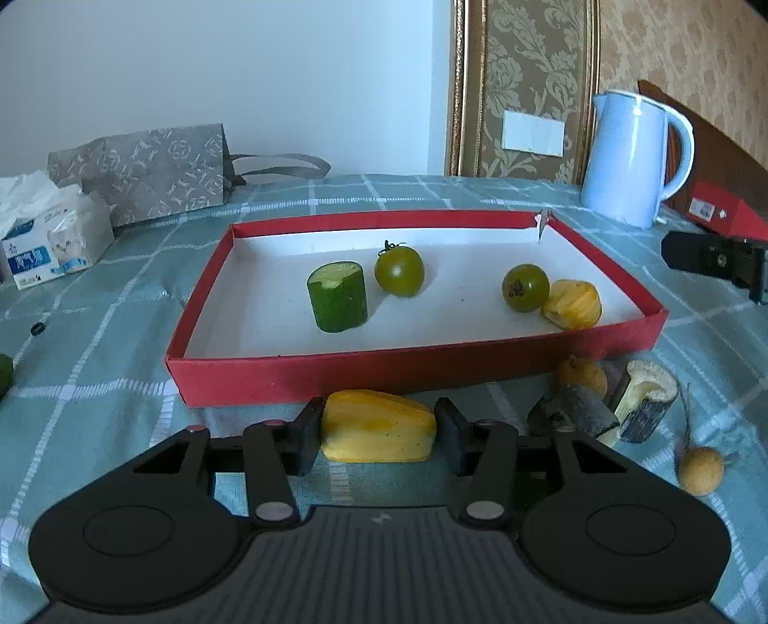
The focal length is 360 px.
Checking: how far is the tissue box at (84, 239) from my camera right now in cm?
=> about 28.9 cm
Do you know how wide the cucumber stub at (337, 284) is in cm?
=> about 3.3 cm
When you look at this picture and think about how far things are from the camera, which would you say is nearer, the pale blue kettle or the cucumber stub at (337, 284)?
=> the cucumber stub
